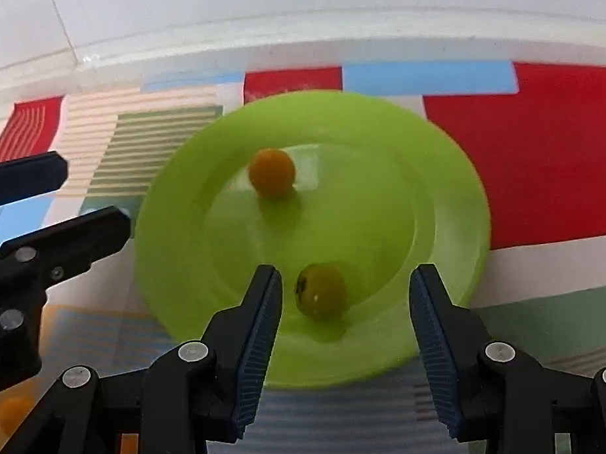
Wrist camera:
is the small orange fruit near (272,170) thinner than 0.6 inches across
Return a boolean.
false
